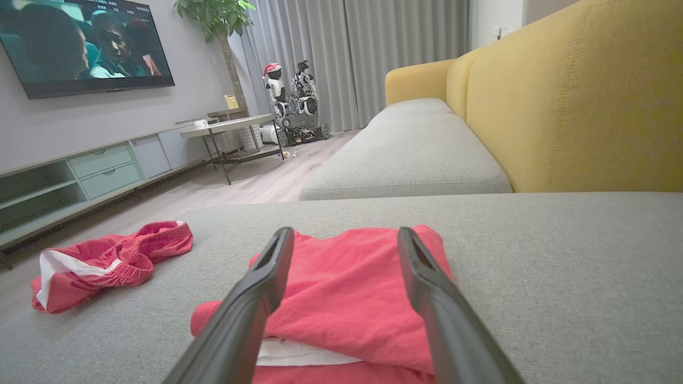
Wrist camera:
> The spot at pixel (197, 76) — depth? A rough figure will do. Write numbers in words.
Ten feet
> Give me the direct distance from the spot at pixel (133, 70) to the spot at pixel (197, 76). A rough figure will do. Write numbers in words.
Three feet
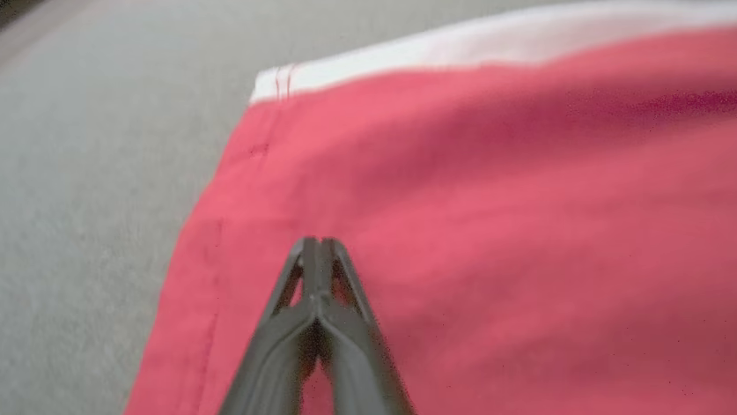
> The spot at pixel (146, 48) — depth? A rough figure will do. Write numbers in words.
One foot
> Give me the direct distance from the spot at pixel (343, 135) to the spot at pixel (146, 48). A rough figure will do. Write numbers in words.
One foot
